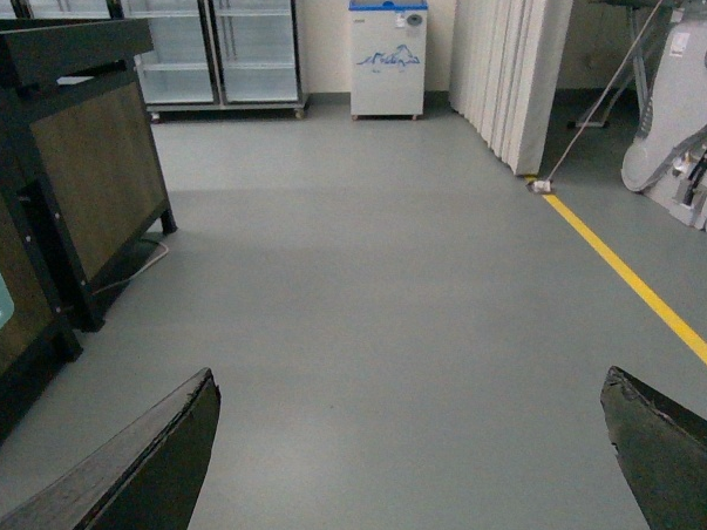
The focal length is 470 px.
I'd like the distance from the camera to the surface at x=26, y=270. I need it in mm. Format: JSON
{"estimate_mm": 1007}
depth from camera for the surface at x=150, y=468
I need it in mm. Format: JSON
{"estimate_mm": 76}
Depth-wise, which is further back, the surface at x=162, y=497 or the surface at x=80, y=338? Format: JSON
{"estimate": "surface at x=80, y=338"}
